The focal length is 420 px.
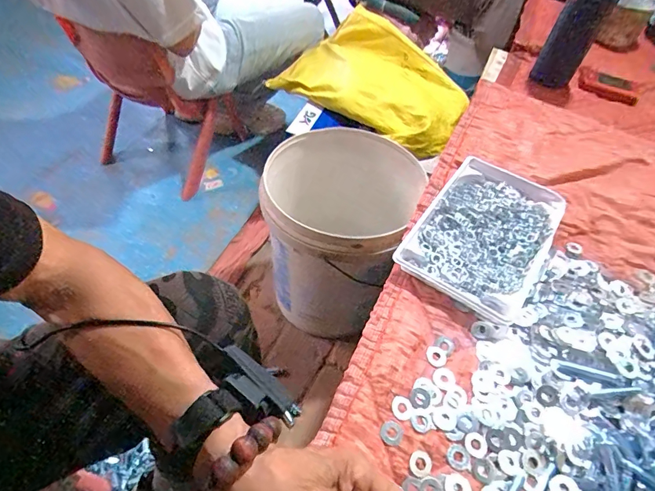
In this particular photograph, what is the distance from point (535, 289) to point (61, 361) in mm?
515

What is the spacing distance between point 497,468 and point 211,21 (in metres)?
0.947

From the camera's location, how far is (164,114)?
49.95 inches

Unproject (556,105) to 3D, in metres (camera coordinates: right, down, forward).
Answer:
(0.399, -0.243, 0.729)

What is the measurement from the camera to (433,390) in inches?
16.92

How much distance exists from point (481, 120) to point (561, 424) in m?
0.470

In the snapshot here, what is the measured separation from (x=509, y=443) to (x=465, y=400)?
5.3 cm

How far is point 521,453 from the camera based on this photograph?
39.7 centimetres

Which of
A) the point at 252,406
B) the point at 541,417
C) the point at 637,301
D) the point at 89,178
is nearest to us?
the point at 252,406

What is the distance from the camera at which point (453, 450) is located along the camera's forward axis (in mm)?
397

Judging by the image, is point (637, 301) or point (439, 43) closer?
point (637, 301)

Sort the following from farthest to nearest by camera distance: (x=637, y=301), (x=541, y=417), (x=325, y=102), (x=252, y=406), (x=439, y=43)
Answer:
(x=439, y=43), (x=325, y=102), (x=637, y=301), (x=541, y=417), (x=252, y=406)

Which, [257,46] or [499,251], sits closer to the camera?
[499,251]

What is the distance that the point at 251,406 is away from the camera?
31.8 cm

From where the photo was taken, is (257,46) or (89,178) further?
(89,178)

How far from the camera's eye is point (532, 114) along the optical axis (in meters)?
0.702

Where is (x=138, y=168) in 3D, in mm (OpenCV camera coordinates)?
(-546, -223, 1210)

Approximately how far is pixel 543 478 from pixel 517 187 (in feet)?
1.215

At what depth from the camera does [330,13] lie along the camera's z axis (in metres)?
1.411

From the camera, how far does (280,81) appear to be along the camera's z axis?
101.4cm

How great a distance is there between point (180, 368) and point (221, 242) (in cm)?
81.8

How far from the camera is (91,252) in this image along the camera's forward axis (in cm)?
36.1

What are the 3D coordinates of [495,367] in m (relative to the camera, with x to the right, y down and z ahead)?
(0.179, 0.130, 0.446)
